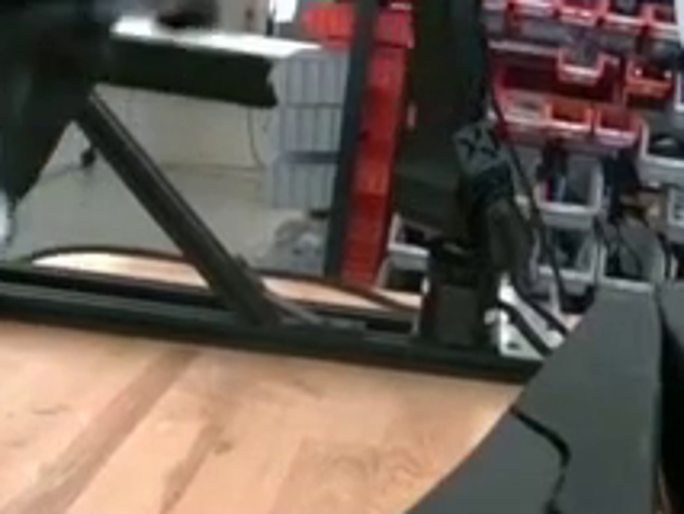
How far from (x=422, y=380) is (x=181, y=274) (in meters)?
0.228

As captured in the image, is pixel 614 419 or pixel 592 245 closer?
pixel 614 419

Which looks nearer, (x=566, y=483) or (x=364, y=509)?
(x=566, y=483)

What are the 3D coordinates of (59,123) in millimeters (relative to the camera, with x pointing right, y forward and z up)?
(-117, 468, 58)

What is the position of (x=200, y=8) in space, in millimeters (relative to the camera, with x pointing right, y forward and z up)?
(-57, 443, 104)

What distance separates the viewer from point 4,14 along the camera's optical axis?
0.448 m

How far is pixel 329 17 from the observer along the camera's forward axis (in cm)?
278.3

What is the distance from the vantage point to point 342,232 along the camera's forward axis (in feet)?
9.168

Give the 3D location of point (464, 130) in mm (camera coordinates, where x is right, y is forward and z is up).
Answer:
(85, 707, 87)

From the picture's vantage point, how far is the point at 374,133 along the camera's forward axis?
268.5cm

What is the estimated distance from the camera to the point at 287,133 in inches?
113.31

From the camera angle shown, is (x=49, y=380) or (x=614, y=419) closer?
(x=614, y=419)

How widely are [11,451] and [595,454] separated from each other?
0.577m

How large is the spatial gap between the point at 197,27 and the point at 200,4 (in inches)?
0.65

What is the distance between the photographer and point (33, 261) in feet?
2.858

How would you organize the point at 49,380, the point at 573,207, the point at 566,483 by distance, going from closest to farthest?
the point at 566,483 → the point at 49,380 → the point at 573,207

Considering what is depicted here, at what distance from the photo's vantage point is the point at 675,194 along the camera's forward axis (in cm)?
223.6

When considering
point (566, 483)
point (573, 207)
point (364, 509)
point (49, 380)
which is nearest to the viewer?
point (566, 483)

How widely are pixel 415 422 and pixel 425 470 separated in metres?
0.064

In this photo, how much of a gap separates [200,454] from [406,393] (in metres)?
0.160

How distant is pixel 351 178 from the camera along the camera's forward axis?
2.745 m

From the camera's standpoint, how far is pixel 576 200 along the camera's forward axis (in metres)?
2.320

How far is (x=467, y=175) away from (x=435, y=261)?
3.05 inches
